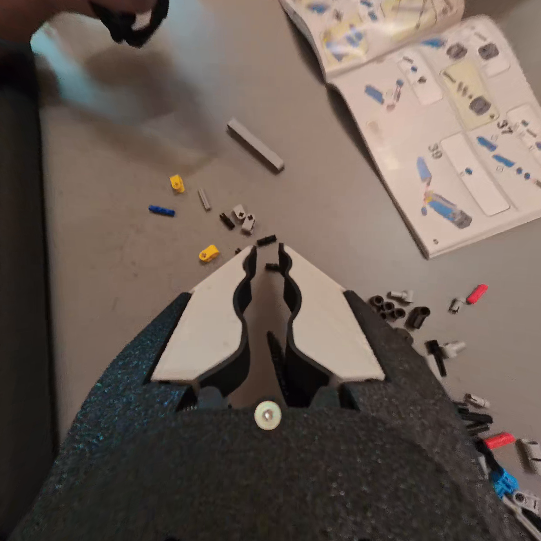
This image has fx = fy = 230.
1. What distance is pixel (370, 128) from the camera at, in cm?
Close to 18.7cm.
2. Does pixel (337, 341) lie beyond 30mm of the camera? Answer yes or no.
yes
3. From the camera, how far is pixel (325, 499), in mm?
About 40mm.
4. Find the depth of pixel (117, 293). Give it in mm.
200mm.
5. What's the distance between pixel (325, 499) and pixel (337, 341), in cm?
approx 4.0cm
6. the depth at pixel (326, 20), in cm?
20.6cm, roughly.
